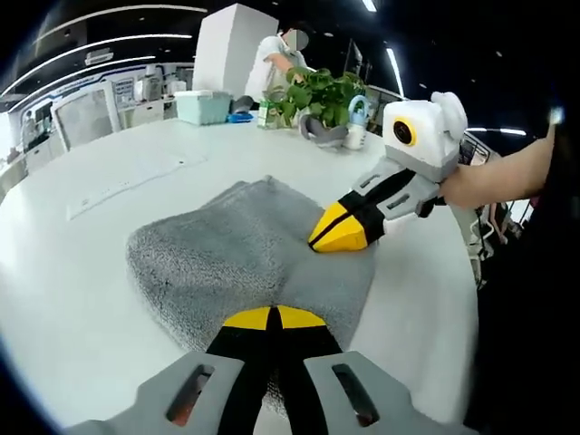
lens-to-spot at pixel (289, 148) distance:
48.9 cm
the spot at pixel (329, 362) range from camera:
5.3 cm
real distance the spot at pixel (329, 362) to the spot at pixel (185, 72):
617.1 cm
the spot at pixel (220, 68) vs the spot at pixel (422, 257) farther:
the spot at pixel (220, 68)
